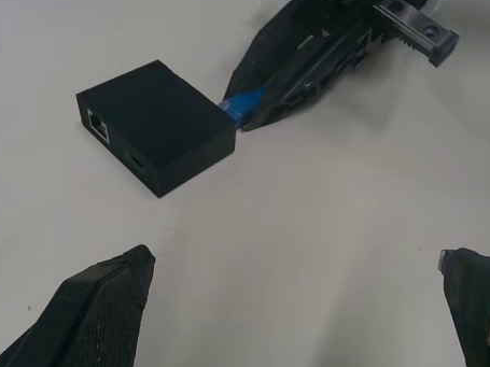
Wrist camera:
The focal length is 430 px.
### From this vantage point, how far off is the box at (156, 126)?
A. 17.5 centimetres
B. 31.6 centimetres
A

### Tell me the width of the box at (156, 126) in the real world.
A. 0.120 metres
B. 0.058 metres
B

